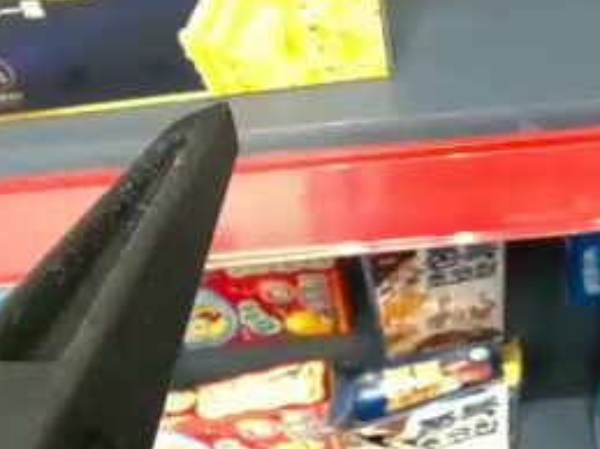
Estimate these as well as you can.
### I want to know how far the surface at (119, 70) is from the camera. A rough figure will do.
29 centimetres.

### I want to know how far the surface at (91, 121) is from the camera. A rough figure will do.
31 centimetres.

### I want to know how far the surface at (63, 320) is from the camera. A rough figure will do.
9 centimetres.

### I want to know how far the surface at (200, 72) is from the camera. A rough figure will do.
29 centimetres.

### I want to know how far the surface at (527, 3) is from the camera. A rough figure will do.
31 centimetres.

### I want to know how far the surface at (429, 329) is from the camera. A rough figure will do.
62 centimetres.

